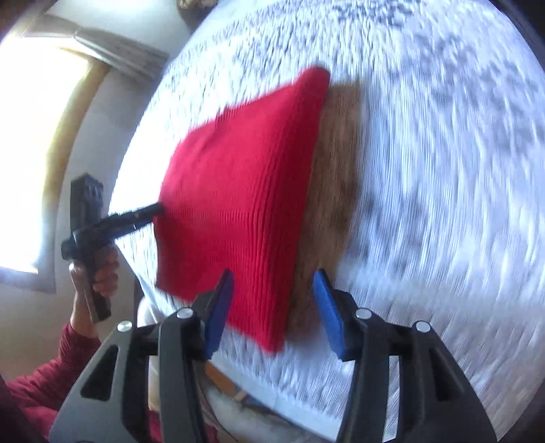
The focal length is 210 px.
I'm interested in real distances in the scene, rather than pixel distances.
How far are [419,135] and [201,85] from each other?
48.7 cm

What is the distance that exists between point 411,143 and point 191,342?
20.6 cm

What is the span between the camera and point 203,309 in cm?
8.2

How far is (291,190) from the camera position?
0.17m

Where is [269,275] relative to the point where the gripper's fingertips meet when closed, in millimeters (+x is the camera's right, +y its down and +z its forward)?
(-4, 4, 30)

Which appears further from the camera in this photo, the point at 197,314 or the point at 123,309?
the point at 123,309

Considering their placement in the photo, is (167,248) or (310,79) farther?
(167,248)

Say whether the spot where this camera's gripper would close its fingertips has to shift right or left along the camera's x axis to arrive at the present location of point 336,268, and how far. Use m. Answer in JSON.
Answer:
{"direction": "right", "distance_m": 0.051}

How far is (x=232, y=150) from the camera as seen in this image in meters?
0.20

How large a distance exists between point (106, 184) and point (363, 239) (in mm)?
1427

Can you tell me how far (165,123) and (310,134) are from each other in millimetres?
490

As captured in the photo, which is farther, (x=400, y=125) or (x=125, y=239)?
(x=125, y=239)

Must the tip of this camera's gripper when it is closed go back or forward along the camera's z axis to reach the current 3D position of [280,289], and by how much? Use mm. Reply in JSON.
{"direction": "forward", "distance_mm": 35}

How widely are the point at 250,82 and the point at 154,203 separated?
0.26m

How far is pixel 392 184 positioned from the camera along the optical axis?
0.15 meters

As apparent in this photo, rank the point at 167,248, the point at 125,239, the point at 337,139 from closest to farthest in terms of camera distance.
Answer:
the point at 337,139 < the point at 167,248 < the point at 125,239

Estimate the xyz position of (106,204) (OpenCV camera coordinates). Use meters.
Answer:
(-1.085, -0.126, 1.032)

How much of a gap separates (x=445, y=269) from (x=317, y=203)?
0.13 m

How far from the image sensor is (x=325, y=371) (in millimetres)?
151

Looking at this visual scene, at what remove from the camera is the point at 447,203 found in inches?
4.68

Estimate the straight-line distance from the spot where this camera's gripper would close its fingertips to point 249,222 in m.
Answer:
0.05

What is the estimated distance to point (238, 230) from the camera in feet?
0.56

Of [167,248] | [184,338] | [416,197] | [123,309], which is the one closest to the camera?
[184,338]

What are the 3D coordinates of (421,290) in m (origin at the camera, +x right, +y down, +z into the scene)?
(0.109, 0.049, 0.119)

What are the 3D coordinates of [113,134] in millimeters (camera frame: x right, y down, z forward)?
(-996, -556, 934)

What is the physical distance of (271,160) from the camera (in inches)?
6.21

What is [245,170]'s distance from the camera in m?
0.17
